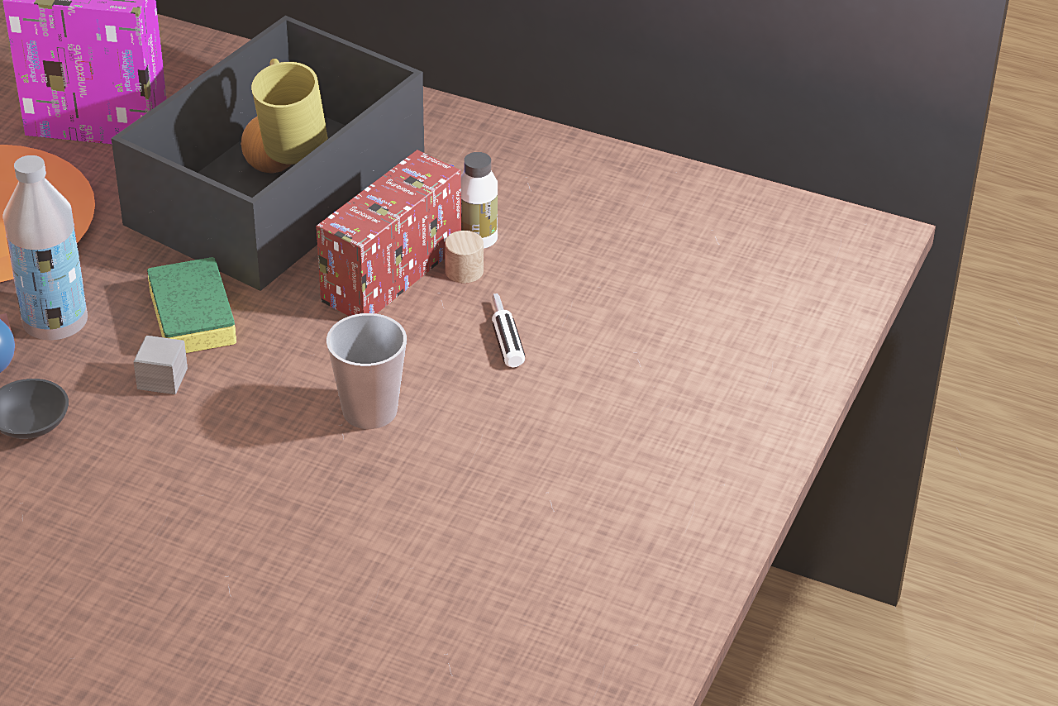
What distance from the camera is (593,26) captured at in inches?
108.10

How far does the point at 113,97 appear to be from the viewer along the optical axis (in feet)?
8.499

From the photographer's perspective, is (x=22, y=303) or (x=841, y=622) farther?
(x=841, y=622)

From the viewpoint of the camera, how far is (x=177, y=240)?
8.131 ft

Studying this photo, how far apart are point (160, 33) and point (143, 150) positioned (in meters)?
0.428

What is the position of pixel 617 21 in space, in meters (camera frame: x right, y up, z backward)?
(0.107, 0.403, -2.725)

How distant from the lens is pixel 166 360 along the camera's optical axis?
229.2 centimetres

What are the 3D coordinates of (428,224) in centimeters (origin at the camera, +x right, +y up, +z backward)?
(-10.9, 13.9, -242.6)

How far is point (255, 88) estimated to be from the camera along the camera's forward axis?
247.6 cm

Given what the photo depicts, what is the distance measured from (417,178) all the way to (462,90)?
1.636ft

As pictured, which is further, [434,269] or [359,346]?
[434,269]

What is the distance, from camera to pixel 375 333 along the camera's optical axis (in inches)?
89.58

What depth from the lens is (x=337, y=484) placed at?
2.220 metres

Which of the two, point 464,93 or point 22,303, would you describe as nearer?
point 22,303

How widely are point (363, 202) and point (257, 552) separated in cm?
43.3

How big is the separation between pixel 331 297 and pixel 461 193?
18.6 centimetres

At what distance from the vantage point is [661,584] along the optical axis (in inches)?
83.68
